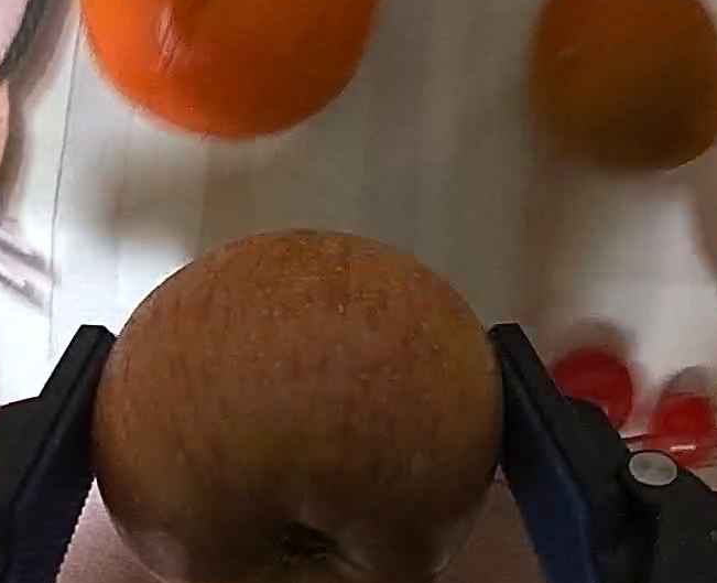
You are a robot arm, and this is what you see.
[request] Report the depth value at the point at (618,65). Roughly is fine.
[reply] around 134mm
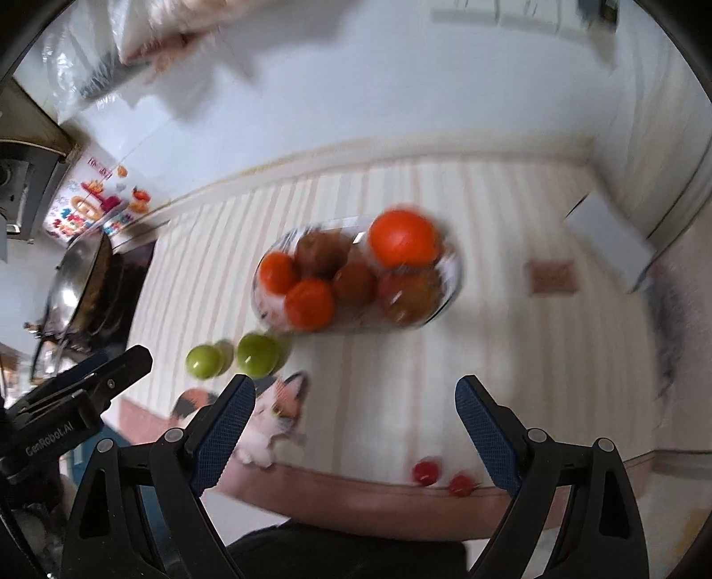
[request] Report the depth value at the point at (313,494). Roughly is fine.
[reply] around 282mm
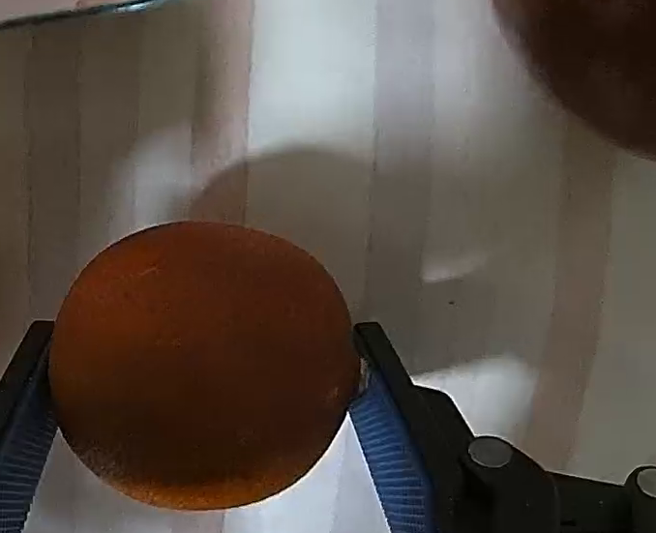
[request] Report the depth value at the point at (105,162). Roughly is fine.
[reply] around 134mm
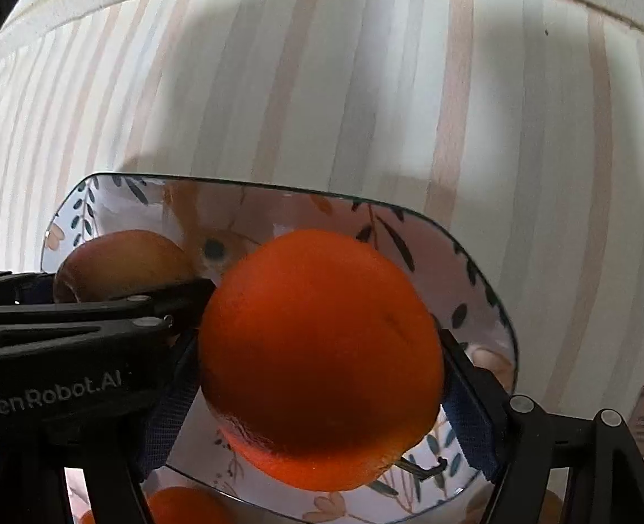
[request] Report the depth value at the point at (310,377). Roughly is fine.
[reply] around 78mm
